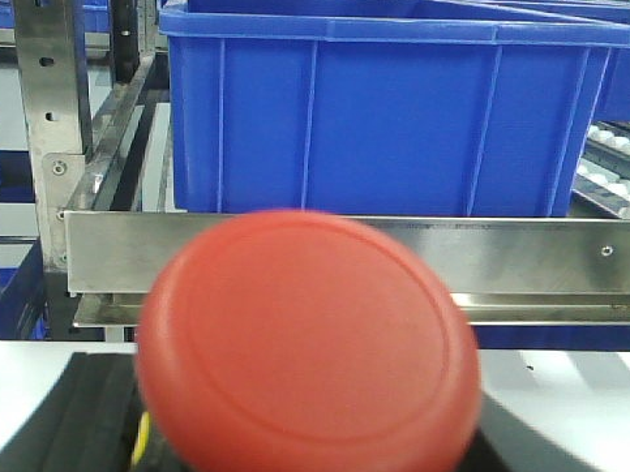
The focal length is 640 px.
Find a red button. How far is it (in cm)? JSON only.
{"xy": [312, 364], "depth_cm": 7.8}
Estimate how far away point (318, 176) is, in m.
0.50
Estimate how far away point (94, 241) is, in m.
0.50
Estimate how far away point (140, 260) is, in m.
0.51
